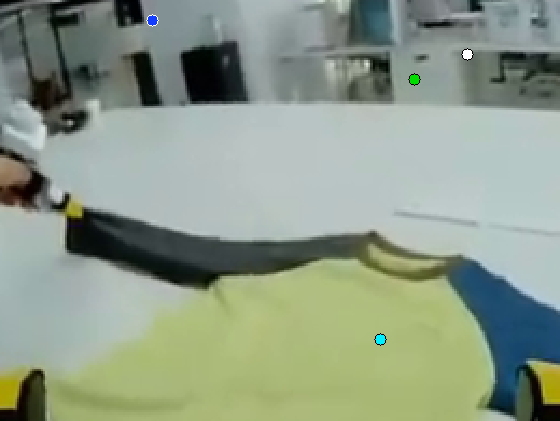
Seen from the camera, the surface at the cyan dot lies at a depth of 0.42 m.
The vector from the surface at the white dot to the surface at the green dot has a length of 0.42 m.
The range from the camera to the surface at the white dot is 2.44 m.
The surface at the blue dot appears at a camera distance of 3.34 m.
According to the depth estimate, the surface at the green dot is 2.41 m from the camera.
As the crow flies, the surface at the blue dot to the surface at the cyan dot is 3.55 m.
